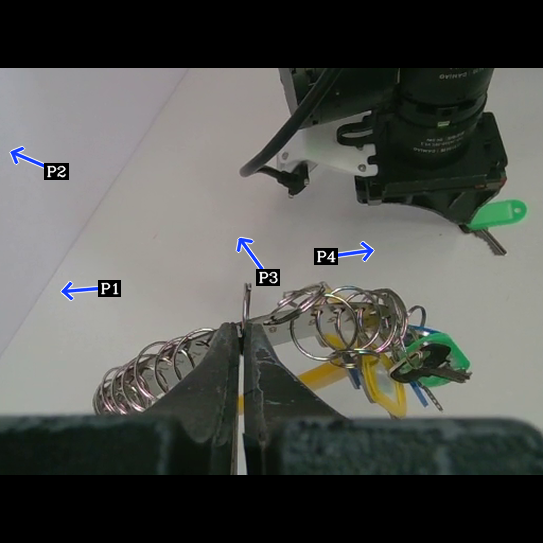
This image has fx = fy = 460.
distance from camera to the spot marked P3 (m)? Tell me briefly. Close to 0.541 metres.
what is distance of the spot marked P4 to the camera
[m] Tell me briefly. Estimated at 0.445 metres.
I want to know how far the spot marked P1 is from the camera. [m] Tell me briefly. About 0.682 metres from the camera.
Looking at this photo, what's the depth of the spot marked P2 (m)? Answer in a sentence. Its depth is about 0.623 metres.
